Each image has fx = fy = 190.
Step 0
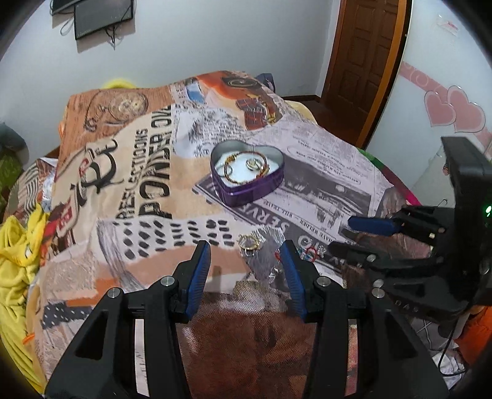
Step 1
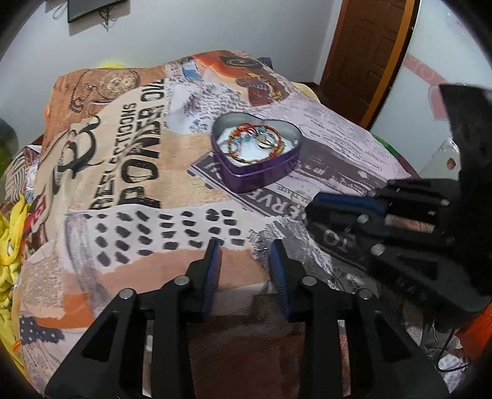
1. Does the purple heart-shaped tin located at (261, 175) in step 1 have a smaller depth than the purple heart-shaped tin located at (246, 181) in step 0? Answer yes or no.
Yes.
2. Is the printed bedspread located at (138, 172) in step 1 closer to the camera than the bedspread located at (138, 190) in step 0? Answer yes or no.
Yes.
